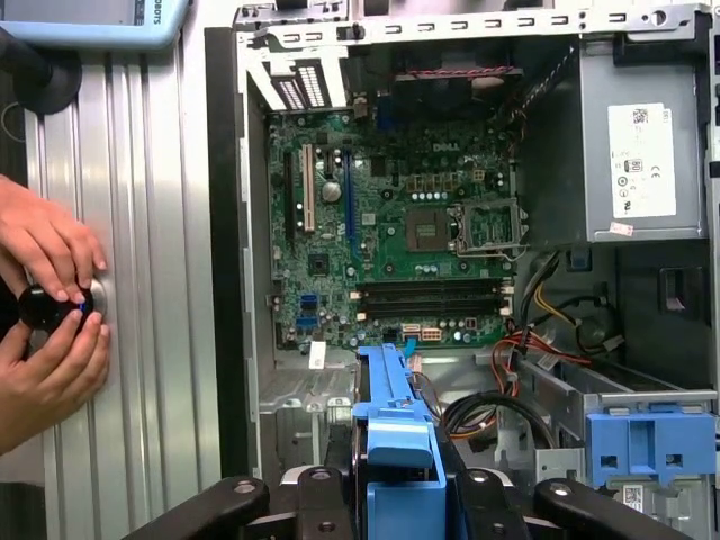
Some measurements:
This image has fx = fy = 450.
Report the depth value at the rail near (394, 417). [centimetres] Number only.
13.1
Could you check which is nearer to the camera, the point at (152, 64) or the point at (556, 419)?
point at (556, 419)
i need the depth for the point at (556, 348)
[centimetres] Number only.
45.2
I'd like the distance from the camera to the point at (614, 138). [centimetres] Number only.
30.4
